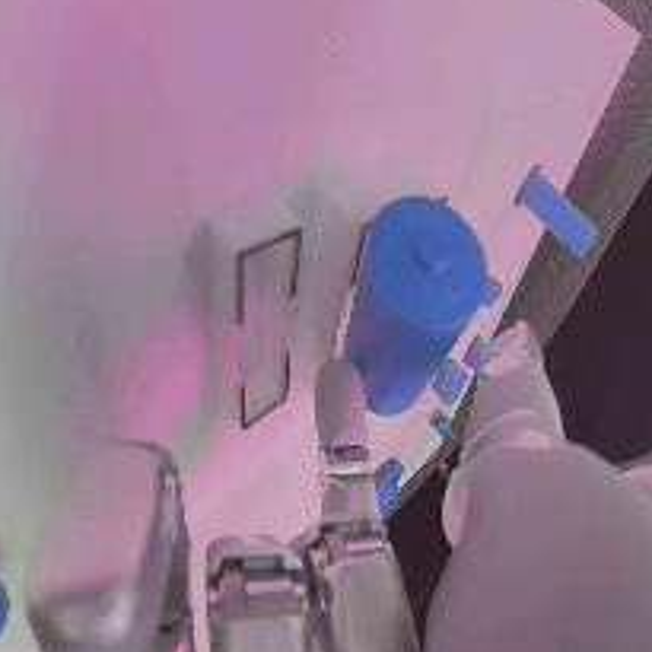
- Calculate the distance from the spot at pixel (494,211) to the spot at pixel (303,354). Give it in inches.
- 4.9 in
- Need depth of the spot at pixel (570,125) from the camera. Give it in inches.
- 8.6 in
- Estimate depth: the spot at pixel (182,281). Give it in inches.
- 4.2 in
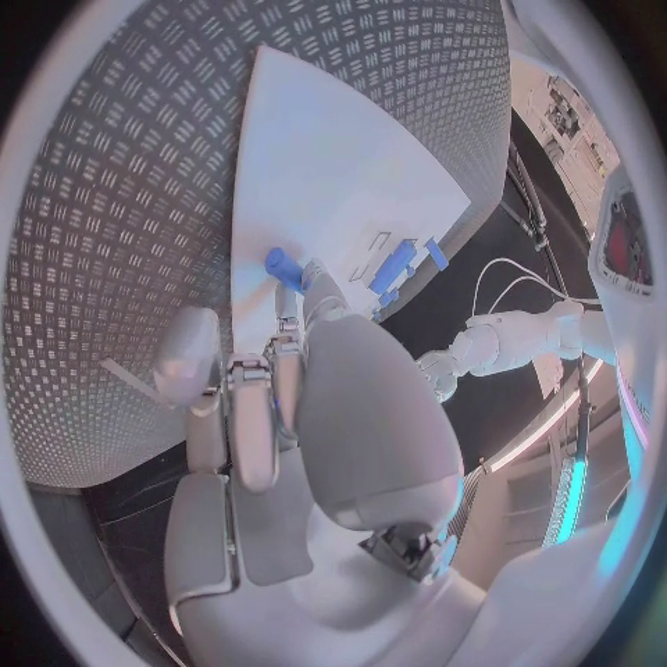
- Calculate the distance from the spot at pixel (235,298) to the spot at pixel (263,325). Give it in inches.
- 2.1 in
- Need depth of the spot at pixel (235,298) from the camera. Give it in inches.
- 4.7 in
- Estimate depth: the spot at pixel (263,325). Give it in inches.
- 6.8 in
